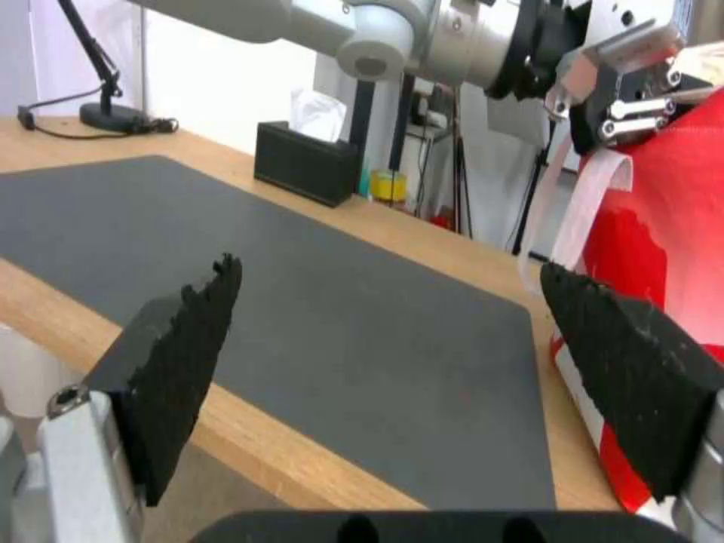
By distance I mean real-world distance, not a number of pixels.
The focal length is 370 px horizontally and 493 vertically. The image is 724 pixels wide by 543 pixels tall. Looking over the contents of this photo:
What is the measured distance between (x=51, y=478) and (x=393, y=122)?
1649 millimetres

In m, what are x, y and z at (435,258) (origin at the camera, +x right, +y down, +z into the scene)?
(0.135, -0.025, 0.694)

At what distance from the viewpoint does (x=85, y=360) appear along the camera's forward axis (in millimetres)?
334

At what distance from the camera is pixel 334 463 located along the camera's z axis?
0.300 m

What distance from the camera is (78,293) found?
0.389 metres

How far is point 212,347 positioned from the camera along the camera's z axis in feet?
0.329

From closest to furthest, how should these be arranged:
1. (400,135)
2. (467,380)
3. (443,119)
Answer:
1. (467,380)
2. (400,135)
3. (443,119)

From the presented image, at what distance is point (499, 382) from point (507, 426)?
0.060 meters

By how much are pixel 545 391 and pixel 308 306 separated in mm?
302

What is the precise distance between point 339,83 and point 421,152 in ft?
3.584

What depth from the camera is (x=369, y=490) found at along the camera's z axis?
0.287m

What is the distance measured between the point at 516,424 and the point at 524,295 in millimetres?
312

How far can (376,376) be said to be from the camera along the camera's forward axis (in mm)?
393

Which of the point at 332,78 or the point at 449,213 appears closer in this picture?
the point at 332,78

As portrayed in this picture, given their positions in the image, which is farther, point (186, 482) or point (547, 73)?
point (186, 482)

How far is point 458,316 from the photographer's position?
0.534m

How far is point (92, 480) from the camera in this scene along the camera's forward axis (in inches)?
2.21

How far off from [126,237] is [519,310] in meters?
0.597

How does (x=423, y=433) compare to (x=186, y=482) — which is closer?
(x=423, y=433)

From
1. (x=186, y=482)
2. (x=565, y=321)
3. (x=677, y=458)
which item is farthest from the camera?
(x=186, y=482)

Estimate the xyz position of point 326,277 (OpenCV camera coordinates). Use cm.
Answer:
(-5.4, 0.1, 53.6)

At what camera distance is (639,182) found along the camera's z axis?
30.7 cm

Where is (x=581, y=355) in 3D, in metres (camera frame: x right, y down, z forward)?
(0.061, 0.017, 0.102)
